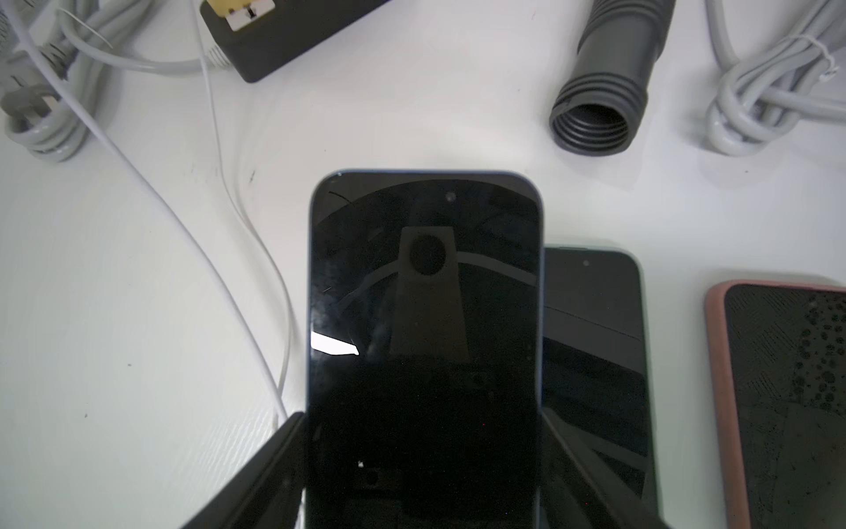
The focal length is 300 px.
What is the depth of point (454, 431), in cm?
8.8
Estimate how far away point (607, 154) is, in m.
0.18
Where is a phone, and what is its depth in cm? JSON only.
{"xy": [427, 274], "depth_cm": 9.0}
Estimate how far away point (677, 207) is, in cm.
18.3
